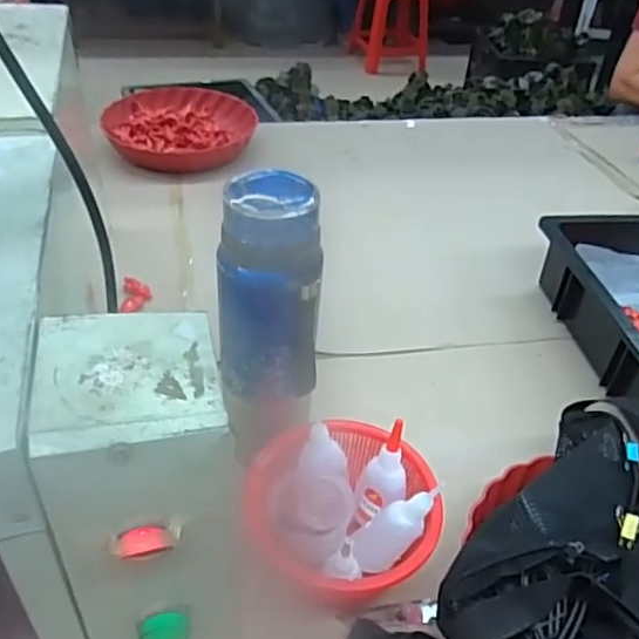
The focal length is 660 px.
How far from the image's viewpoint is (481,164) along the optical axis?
3.544 feet

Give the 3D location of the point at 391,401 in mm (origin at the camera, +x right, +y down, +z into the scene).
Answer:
(80, 92, 734)

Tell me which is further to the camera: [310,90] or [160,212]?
[310,90]

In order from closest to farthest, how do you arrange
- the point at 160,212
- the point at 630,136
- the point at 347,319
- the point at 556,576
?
the point at 556,576 < the point at 347,319 < the point at 160,212 < the point at 630,136

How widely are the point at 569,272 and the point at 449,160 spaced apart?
0.404 metres

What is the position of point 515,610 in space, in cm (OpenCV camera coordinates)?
(12.0, 17.8, 40.2)

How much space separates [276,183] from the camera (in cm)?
46.6

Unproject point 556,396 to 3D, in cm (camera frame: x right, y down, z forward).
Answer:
(26.0, 8.5, 71.7)

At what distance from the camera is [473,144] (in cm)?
113.8

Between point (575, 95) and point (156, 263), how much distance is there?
2164mm

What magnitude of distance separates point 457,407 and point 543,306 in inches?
7.40

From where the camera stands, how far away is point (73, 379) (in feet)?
0.956

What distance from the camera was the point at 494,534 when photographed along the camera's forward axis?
1.585 ft

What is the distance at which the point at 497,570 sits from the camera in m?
0.414

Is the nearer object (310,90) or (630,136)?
(630,136)

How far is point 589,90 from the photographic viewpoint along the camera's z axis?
250.0 cm

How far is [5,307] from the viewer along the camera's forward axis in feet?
1.051

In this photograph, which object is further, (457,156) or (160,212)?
(457,156)

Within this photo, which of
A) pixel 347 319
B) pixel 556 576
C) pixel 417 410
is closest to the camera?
pixel 556 576

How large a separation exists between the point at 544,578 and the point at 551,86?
2.398 metres

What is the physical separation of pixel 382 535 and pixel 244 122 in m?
0.767

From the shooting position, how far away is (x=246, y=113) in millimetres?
1080

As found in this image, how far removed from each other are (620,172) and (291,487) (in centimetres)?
88.9
